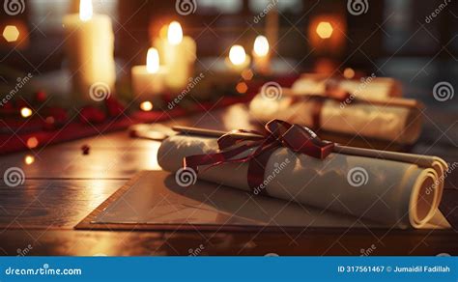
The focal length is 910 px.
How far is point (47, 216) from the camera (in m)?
0.72
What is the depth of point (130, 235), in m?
0.68
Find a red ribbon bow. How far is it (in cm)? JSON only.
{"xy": [261, 149], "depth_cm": 79.0}
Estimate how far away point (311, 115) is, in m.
1.06
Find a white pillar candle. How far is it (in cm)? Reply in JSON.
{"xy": [177, 56], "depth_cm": 132.7}
